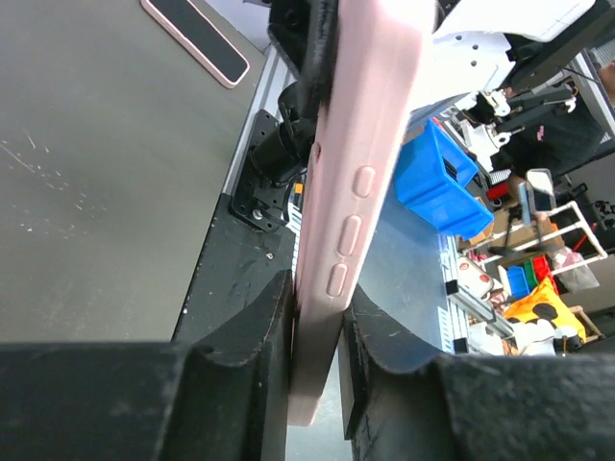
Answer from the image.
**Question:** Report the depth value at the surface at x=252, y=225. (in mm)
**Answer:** 442 mm

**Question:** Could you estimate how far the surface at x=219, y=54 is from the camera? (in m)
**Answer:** 0.527 m

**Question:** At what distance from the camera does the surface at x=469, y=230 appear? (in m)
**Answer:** 0.853 m

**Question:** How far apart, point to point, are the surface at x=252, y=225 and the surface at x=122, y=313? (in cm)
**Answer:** 17.8 cm

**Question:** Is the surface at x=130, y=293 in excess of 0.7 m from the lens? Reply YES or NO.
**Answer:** NO

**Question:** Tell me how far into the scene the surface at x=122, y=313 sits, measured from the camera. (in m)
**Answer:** 0.305 m

